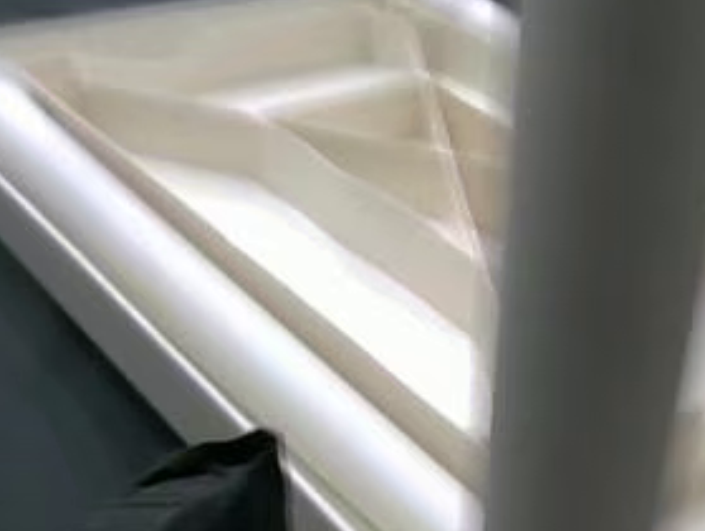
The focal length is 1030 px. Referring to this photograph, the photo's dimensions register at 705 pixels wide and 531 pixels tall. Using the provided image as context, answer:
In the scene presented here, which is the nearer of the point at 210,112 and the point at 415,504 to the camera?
the point at 415,504

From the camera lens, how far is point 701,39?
5.17 inches

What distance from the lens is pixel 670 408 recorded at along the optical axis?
6.17 inches

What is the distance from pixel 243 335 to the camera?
13.53 inches

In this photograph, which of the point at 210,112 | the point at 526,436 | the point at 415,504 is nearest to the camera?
the point at 526,436

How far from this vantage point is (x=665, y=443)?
0.160m

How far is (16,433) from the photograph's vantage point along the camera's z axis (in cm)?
37.0

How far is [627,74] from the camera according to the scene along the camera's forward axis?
0.134 metres

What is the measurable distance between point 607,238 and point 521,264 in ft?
0.050

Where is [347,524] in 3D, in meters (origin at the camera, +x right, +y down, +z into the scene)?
(-0.001, 0.068, 0.267)

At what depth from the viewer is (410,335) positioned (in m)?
0.375

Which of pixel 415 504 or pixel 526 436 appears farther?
pixel 415 504

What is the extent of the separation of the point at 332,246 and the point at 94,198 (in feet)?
0.304

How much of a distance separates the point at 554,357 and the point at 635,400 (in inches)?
0.57

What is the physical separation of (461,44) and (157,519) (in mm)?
555

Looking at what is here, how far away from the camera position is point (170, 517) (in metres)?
0.084

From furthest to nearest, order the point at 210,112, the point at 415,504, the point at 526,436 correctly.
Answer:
the point at 210,112 → the point at 415,504 → the point at 526,436

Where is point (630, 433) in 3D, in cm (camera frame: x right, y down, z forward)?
(4.4, 2.6, 15.6)

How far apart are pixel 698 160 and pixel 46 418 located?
29.0 cm

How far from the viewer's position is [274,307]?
0.373 metres

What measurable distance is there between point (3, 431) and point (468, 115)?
0.926 ft

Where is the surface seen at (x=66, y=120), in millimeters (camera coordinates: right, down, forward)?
(-126, -65, 503)
